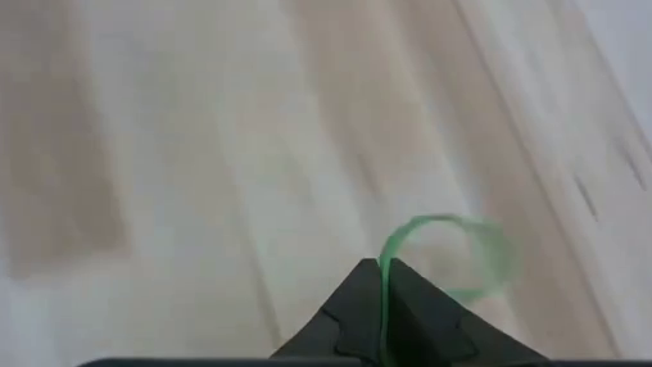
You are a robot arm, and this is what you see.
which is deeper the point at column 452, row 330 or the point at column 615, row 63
the point at column 615, row 63

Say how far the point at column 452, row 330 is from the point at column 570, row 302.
~125 mm

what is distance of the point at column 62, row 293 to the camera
~158 mm

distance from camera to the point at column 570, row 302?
~161 mm

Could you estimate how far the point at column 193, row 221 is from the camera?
~167 mm

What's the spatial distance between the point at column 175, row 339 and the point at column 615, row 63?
~225 mm

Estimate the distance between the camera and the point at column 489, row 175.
~175 mm

